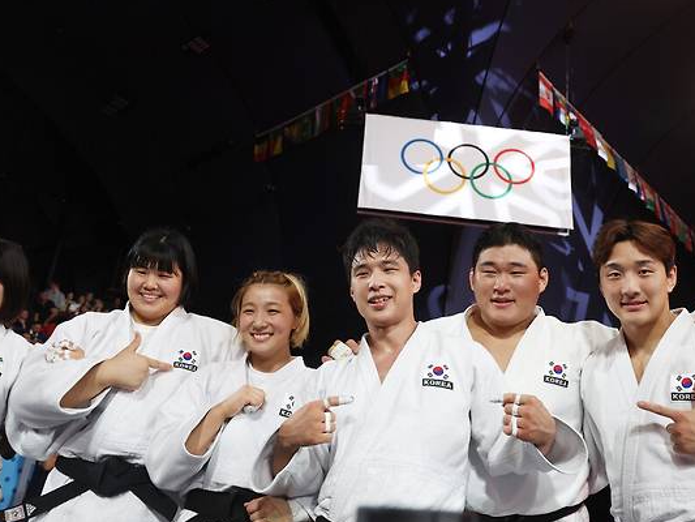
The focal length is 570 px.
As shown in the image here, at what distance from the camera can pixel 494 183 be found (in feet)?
18.7

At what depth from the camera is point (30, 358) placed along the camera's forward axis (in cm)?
231

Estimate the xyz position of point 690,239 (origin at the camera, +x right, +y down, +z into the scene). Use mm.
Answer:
(6083, -382, 10173)

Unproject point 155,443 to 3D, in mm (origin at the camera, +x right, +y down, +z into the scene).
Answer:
(-673, 639, 2015)

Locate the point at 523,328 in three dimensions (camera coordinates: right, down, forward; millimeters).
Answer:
(696, 266, 2268)

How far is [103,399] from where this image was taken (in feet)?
7.16

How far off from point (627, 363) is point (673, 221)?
28.9 feet

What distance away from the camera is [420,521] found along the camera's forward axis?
22.2 inches

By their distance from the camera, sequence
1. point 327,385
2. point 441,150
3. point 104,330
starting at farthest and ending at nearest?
point 441,150, point 104,330, point 327,385

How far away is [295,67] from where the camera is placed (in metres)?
8.59

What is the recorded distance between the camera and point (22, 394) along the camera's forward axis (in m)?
2.13

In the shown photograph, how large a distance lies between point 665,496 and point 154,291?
2017 millimetres

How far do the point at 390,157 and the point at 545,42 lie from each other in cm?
367

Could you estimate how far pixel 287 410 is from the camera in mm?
2185

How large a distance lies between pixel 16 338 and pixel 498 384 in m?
2.06

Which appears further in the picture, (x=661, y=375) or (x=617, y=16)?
(x=617, y=16)

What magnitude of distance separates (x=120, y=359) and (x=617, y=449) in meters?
1.79

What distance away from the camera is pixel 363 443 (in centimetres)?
174

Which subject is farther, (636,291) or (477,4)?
(477,4)

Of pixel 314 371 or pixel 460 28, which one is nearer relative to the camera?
pixel 314 371

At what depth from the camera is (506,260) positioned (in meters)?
2.25

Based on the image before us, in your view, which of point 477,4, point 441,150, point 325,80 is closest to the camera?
point 441,150

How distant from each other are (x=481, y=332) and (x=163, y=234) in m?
1.43
